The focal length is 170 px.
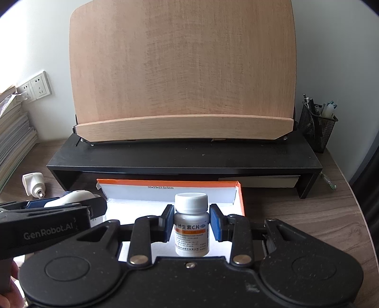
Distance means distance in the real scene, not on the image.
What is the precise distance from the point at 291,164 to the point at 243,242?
0.670ft

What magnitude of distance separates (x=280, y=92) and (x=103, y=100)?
0.290 meters

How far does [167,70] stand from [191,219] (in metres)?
0.213

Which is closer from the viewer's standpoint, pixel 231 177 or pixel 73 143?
pixel 231 177

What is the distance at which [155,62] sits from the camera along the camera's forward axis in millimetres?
229

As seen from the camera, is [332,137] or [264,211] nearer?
[264,211]

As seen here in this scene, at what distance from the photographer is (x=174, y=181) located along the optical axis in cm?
25.3

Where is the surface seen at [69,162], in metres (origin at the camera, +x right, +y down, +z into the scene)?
(-0.220, -0.007, 0.266)

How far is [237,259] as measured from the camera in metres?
0.057

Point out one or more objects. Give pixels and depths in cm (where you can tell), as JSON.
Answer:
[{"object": "wood-grain desk", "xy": [308, 213], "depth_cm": 24.3}, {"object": "pill bottle", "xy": [192, 227], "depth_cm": 12.4}, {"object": "black riser shelf", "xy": [180, 161], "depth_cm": 24.7}, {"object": "black mesh pen holder", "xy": [316, 128]}, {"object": "orange-rimmed box", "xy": [165, 184], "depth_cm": 25.6}, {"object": "tilted wooden book stand", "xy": [182, 71], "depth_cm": 23.3}]

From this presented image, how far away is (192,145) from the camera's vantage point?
0.268 metres

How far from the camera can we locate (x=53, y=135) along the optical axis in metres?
0.486

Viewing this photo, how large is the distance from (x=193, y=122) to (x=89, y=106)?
0.628 feet

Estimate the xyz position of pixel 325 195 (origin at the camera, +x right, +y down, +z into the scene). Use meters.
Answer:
(0.257, 0.056, 0.263)

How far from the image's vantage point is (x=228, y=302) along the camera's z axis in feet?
0.124

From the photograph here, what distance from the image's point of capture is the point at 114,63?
23.1cm

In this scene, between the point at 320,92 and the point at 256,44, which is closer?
the point at 256,44

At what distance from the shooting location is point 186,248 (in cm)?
12.6
